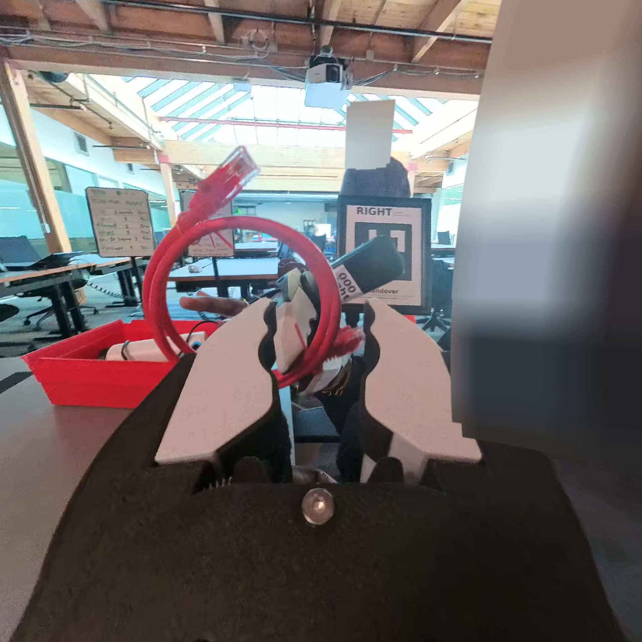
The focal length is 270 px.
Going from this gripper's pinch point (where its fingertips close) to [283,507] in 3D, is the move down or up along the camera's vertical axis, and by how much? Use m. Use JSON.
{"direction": "down", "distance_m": 0.044}

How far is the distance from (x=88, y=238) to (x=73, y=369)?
5905 mm

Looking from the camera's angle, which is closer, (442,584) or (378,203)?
(442,584)

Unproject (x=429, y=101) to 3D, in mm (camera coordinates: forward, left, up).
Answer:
(4875, -1964, 3973)

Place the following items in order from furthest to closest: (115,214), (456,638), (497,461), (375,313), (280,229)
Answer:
(115,214) > (280,229) > (375,313) > (497,461) > (456,638)

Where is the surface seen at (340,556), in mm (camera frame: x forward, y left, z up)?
(43, -3, -38)

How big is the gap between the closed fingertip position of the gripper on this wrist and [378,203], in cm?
65.5

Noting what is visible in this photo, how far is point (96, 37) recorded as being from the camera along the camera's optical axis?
305.0 centimetres

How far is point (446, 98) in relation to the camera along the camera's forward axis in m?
3.915

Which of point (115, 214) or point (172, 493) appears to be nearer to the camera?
point (172, 493)

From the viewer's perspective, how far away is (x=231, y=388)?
0.257 feet

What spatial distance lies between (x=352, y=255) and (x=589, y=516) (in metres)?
0.260

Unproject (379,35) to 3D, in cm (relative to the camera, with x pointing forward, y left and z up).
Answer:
(344.0, -74.5, 364.9)

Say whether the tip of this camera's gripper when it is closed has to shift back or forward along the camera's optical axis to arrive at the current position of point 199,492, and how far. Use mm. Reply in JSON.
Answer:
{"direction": "back", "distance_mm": 88}

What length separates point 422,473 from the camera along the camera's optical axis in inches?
2.46

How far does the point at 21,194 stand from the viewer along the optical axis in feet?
14.339

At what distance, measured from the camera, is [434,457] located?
0.201 feet

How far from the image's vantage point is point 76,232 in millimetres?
4621

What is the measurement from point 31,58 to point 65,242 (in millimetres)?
2057

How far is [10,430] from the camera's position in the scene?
0.432 m

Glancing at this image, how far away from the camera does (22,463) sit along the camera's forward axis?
0.369 meters

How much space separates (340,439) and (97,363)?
1.377ft

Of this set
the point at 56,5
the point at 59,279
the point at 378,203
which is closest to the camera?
the point at 378,203

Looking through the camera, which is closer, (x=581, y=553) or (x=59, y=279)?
(x=581, y=553)

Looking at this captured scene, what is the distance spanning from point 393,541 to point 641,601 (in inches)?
8.34

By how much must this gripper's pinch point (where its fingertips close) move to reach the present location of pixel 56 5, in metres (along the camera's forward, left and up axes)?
(2.761, 2.857, 3.393)

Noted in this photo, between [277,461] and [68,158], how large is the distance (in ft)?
23.214
